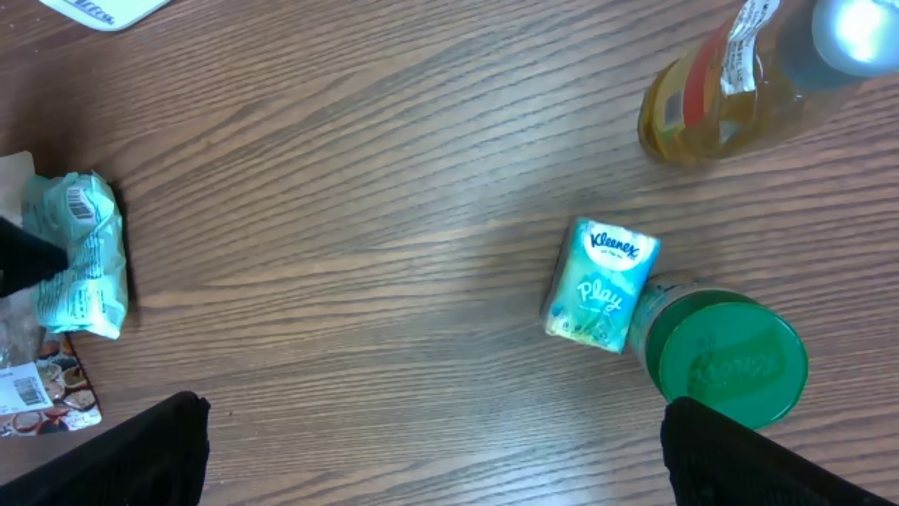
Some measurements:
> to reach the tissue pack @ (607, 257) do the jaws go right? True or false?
true
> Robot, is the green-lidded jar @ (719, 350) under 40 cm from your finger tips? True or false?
true
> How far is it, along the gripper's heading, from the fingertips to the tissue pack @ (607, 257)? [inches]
around 6.7 in
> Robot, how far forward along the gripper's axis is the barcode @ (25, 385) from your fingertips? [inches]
around 8.0 in
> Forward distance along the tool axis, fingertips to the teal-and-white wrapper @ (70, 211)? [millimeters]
around 244 mm
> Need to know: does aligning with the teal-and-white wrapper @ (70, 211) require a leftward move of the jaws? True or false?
true
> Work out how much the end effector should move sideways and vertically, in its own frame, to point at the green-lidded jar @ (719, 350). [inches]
right 5.1 in and down 2.4 in
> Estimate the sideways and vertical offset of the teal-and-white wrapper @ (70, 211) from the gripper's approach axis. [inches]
left 11.0 in and down 1.6 in
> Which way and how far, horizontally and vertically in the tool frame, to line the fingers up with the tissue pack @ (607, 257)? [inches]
right 3.7 in and down 1.7 in
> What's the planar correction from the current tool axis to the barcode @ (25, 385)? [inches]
left 13.0 in and down 6.8 in
